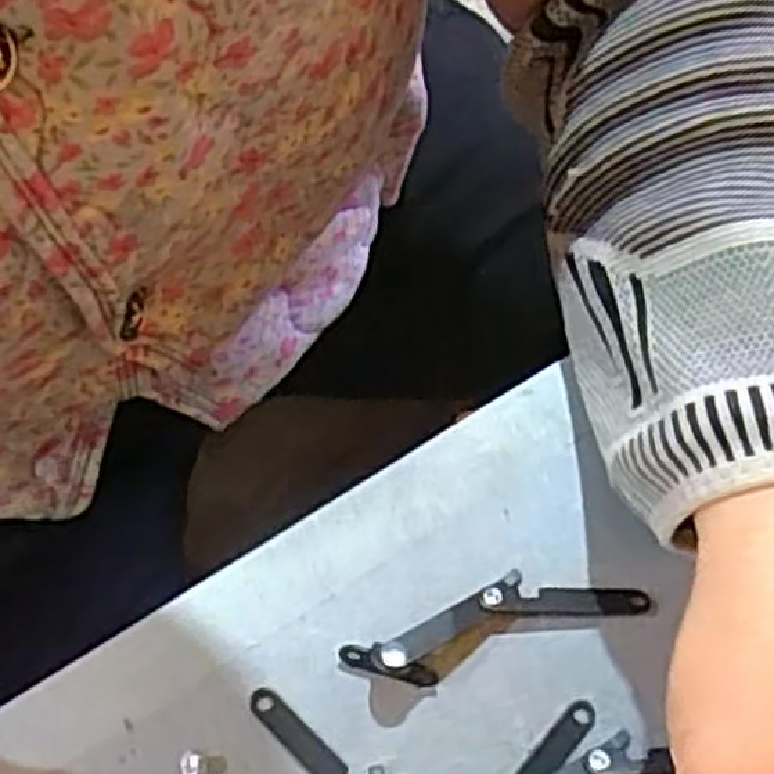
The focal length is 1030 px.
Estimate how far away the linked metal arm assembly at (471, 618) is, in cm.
30.1
